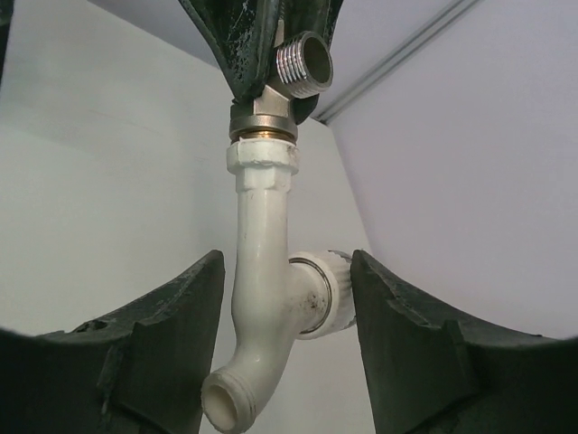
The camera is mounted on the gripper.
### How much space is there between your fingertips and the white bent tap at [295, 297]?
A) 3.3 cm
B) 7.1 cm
A) 3.3 cm

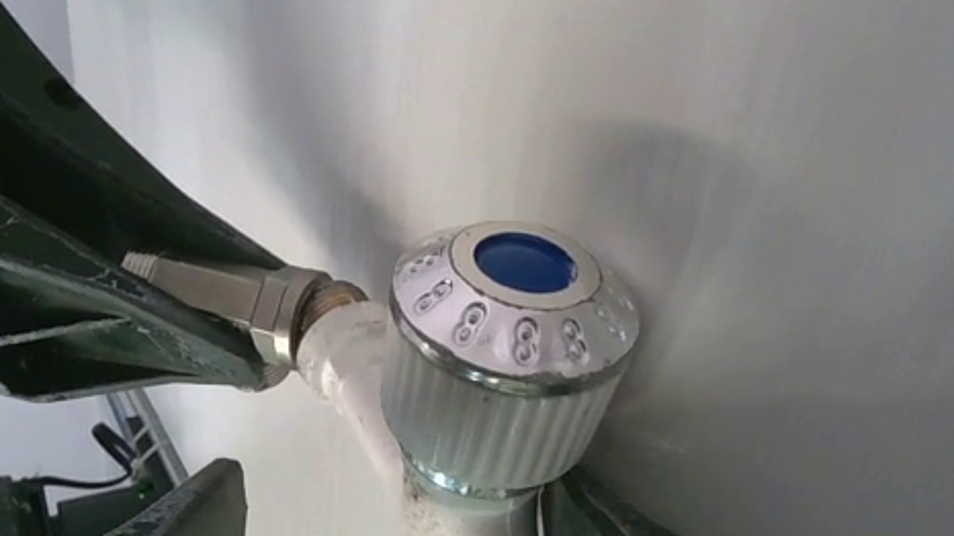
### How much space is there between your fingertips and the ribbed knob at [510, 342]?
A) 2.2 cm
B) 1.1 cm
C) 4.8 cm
C) 4.8 cm

